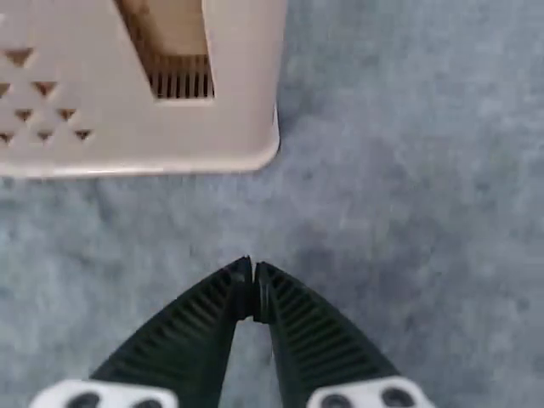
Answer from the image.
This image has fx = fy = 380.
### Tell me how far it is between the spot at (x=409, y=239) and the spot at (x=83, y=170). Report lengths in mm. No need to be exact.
161 millimeters

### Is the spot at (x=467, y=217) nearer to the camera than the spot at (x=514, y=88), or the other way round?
The spot at (x=467, y=217)

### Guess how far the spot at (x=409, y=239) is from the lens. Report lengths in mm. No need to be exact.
185 millimeters

